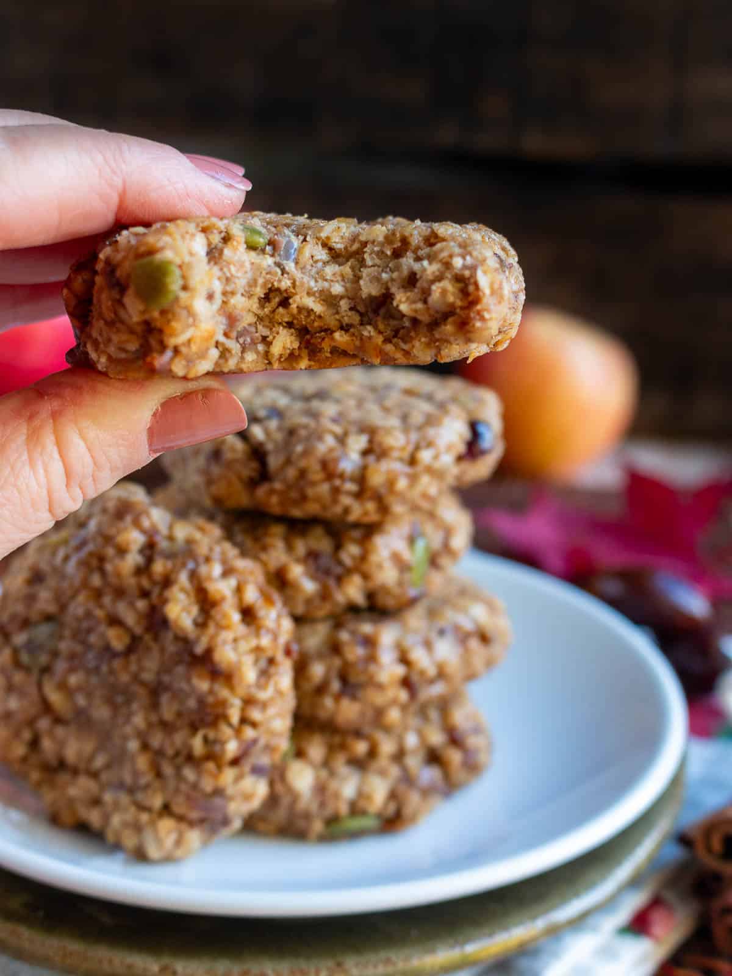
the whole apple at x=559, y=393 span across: 64 millimetres
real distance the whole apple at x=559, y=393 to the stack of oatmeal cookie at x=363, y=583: 280 millimetres
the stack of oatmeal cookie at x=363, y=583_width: 67 millimetres
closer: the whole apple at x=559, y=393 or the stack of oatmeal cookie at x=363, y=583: The stack of oatmeal cookie
